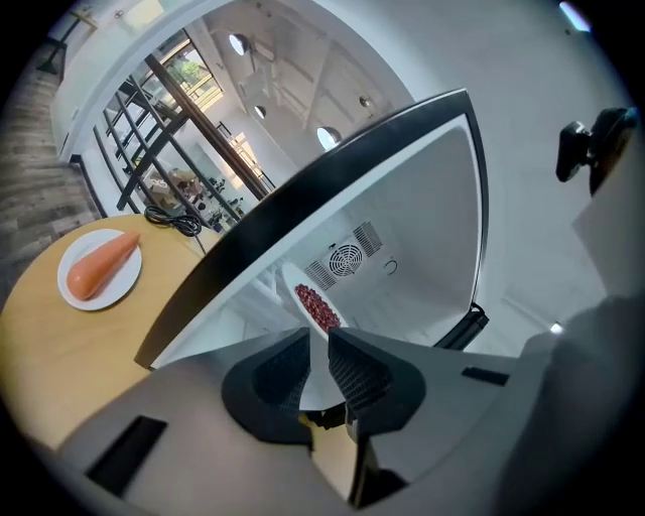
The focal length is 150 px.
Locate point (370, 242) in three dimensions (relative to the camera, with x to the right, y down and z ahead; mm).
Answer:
(117, -29, 345)

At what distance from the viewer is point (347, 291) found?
0.39m

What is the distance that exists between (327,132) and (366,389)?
2.69 meters

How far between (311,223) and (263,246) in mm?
29

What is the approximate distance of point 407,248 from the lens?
34.2 centimetres

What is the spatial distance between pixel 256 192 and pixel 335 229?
2.012ft

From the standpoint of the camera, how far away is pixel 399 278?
402 millimetres

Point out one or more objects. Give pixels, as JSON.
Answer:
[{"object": "carrot", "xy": [99, 266]}, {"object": "beans", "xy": [315, 306]}]

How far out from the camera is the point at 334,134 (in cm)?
195.9

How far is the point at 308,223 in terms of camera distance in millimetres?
80

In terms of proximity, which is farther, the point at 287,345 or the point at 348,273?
the point at 348,273

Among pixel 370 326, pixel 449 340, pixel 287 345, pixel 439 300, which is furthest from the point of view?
pixel 370 326

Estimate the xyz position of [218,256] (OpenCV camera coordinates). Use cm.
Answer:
(-5.6, 0.1, 7.5)

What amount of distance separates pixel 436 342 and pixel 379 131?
0.38 m

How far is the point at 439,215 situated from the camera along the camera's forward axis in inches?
7.08

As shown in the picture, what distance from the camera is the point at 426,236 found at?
241mm

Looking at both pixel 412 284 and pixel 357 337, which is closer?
pixel 357 337

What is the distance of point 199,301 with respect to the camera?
8.2cm
